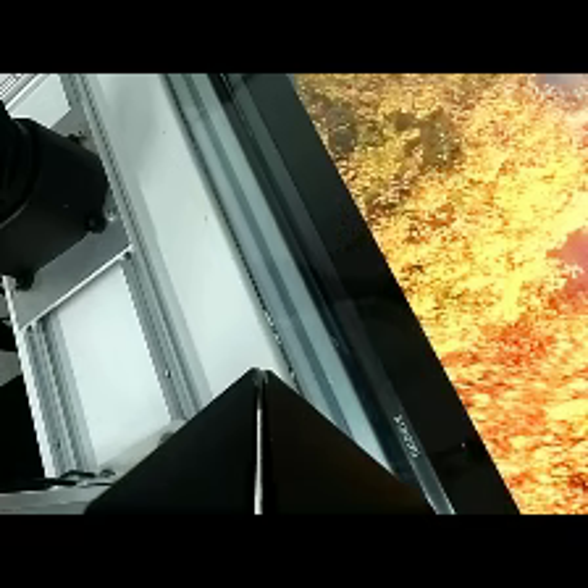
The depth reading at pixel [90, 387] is 505 millimetres.
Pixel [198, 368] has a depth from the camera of 450 millimetres.
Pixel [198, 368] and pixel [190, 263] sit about 85 millimetres from each other.
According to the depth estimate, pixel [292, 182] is 437 millimetres from the camera.
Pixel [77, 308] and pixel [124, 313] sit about 59 millimetres from each other.
